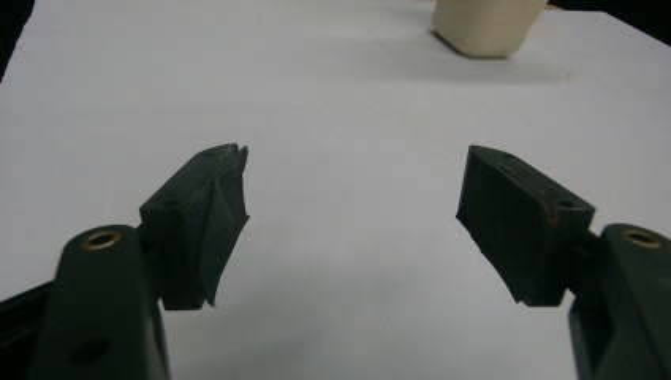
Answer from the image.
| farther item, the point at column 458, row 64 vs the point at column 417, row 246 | point at column 458, row 64 |
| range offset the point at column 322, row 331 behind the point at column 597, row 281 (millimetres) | 57 |
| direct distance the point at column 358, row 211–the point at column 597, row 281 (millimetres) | 111 |
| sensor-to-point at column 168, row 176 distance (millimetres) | 163 |
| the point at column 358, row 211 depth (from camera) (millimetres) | 172 |
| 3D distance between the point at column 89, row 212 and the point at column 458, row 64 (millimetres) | 324 |
